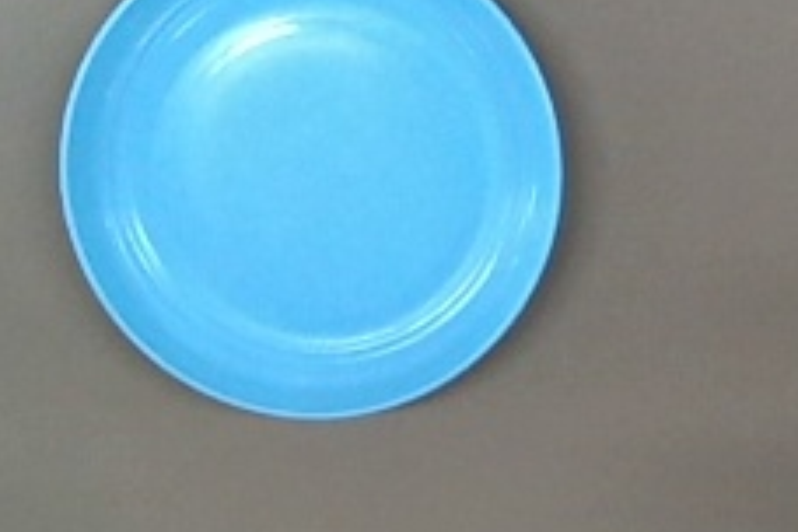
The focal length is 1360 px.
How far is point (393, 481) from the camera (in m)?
0.578
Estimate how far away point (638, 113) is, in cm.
55.6
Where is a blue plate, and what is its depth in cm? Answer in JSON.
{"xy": [306, 127], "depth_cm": 55.1}
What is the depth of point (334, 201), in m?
0.555
